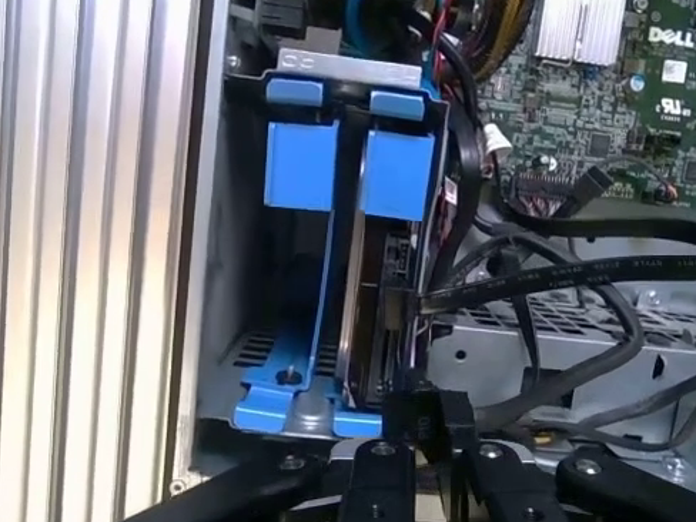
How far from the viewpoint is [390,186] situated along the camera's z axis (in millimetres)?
173

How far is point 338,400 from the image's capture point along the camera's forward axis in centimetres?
20.3

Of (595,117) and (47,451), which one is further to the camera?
(47,451)

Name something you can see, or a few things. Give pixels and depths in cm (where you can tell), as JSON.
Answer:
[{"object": "black wire connector", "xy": [424, 411]}, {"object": "disk", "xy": [384, 304], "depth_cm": 18.5}, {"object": "drive cage", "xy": [398, 176], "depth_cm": 17.3}]

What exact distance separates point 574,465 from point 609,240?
9.48 inches

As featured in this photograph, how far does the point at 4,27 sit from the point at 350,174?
0.822 ft

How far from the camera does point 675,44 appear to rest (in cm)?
29.2

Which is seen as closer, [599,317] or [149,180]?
[599,317]

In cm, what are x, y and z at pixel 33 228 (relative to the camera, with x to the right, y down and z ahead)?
(-18.1, -1.9, 33.1)

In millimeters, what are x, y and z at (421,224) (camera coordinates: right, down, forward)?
(24, -12, 181)

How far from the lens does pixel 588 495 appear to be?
101 millimetres

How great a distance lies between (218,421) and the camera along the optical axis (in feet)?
0.620

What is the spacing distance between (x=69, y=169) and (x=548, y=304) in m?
0.280

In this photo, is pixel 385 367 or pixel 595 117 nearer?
pixel 385 367

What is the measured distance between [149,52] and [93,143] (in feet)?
0.199

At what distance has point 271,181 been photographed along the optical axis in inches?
6.82

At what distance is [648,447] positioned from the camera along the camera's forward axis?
0.737ft

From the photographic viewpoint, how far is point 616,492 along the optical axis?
9.8 centimetres
